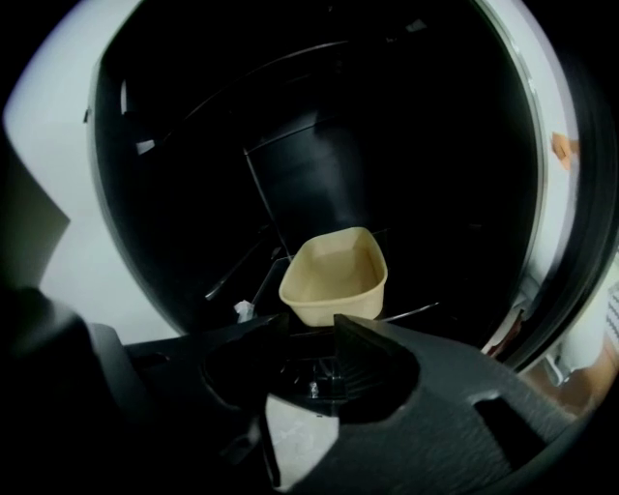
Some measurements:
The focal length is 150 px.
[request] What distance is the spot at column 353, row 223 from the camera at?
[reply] 35.6 centimeters.
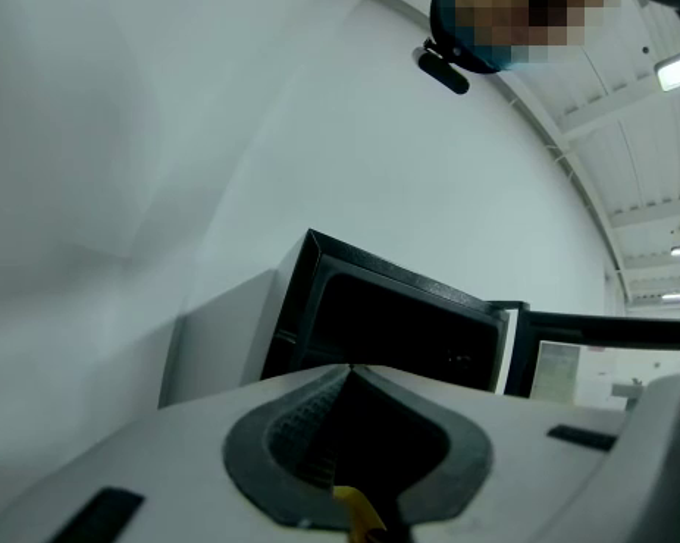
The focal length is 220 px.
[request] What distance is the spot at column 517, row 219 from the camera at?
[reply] 100.8 centimeters.
